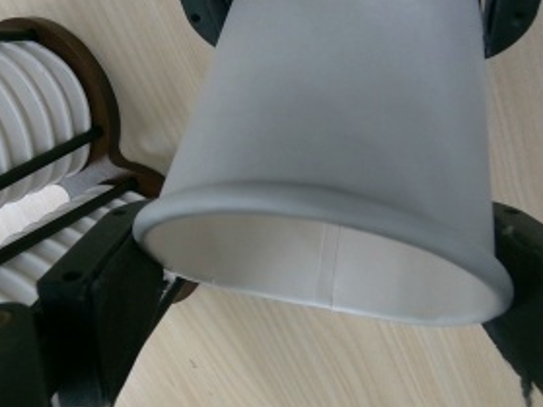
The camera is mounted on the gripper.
Operator: Quick one: how much further out is the spot at <240, 244> than the white paper cup @ <339, 143> (cm)?
Robot: 4.7 cm
Operator: Measure the straight-line distance from the spot at <518, 347> to the spot at <181, 90>. I need it in cm.
Robot: 20.2 cm
Operator: How far is the spot at <195, 234> from me, looking through this camera (cm)?
Robot: 9.4 cm
